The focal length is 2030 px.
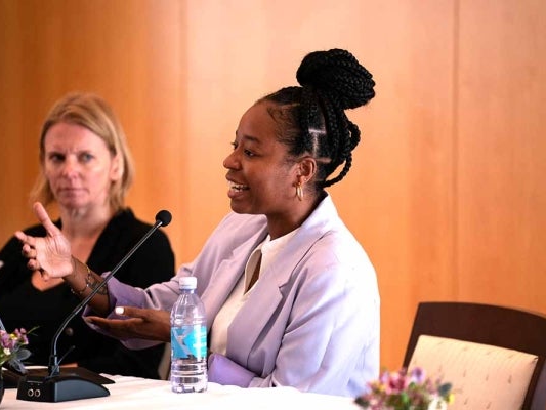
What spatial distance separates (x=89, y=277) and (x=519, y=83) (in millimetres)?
3817

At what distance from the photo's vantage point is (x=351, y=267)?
5048 millimetres

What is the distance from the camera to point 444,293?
362 inches

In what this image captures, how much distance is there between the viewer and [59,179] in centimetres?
764

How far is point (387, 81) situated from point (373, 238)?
73 centimetres

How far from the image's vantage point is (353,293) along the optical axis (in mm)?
4974

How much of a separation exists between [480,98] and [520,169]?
14.7 inches

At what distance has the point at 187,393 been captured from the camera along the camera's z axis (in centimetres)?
435

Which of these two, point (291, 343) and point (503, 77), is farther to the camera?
point (503, 77)

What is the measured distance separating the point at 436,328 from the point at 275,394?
117 cm

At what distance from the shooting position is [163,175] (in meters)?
9.98

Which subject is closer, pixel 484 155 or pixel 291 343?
pixel 291 343

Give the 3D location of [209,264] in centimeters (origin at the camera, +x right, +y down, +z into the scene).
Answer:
(-19, 18, 595)

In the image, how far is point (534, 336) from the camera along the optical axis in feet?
15.6

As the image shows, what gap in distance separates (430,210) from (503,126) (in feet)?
1.74

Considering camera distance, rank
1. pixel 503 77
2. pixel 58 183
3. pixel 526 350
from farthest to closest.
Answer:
pixel 503 77 → pixel 58 183 → pixel 526 350

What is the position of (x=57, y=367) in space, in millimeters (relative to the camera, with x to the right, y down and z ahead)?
(-463, 350, 4365)

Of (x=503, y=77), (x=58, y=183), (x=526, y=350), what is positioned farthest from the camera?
(x=503, y=77)

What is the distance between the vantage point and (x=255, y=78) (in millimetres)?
9742

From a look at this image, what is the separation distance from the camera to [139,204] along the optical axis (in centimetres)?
1003

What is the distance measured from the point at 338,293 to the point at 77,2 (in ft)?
17.9

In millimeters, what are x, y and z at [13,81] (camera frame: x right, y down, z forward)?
(-1314, -626, 10275)

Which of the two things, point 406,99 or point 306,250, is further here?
point 406,99
